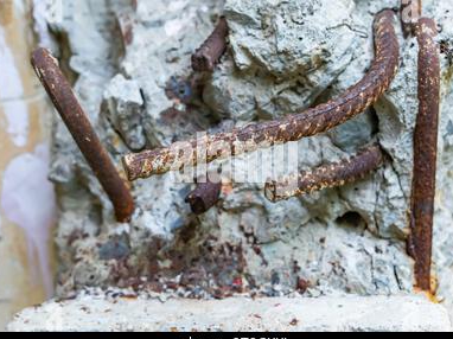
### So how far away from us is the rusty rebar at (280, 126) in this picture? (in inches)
31.1

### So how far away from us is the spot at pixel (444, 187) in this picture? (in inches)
37.2

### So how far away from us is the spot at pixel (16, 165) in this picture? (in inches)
39.3

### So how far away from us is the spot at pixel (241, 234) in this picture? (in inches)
36.0

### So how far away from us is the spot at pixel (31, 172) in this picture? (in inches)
39.8

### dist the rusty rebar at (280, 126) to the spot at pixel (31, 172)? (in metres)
0.320

